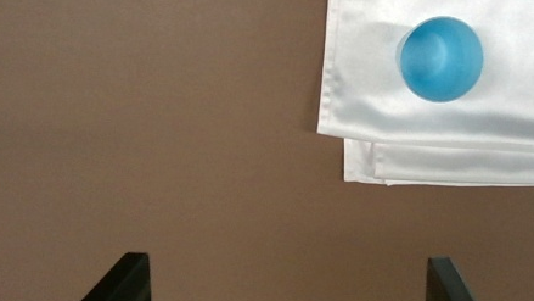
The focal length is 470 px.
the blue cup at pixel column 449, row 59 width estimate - 3.0in
